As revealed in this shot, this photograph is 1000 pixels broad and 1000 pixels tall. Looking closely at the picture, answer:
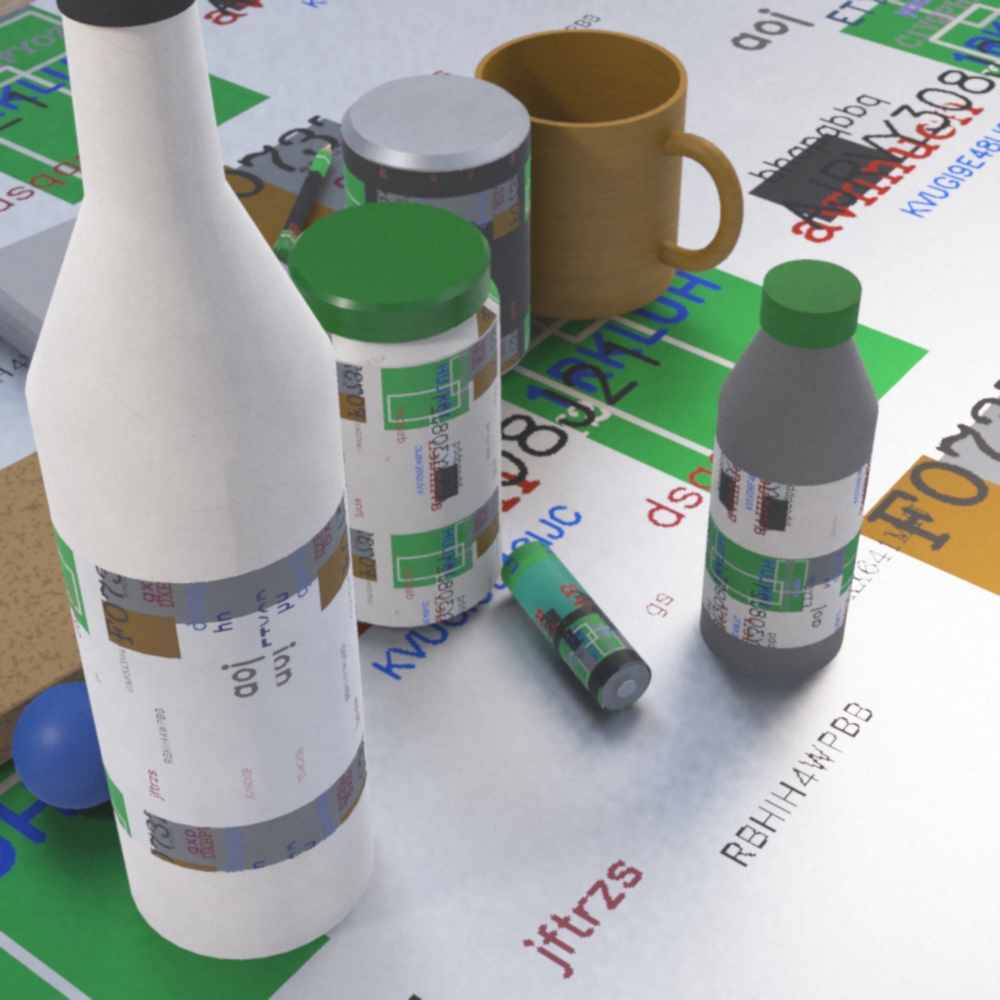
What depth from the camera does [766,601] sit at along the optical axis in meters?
0.61

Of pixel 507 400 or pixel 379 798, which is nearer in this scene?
pixel 379 798

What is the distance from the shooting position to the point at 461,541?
0.63m

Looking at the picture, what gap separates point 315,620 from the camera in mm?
477

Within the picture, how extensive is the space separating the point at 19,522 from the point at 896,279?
400 mm

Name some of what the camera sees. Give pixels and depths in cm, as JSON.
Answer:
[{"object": "jar", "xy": [412, 402], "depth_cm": 58.3}, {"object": "ball", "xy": [61, 749], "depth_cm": 56.3}]

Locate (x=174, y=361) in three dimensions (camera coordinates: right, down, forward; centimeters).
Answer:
(-7.4, -3.2, 41.9)

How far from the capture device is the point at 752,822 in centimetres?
58.3

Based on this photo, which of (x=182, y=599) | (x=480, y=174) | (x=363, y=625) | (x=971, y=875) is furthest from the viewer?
(x=480, y=174)

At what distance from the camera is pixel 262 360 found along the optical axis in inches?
16.87

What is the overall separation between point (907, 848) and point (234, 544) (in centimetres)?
25.1

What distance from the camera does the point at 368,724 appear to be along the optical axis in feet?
2.02

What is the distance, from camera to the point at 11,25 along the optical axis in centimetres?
103.1

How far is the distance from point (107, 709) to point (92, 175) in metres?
0.15

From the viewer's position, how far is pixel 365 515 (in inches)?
24.17

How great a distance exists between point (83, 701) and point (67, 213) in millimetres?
369

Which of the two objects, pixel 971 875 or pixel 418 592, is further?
pixel 418 592

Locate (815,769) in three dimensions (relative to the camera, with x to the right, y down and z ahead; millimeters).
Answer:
(103, 88, 600)
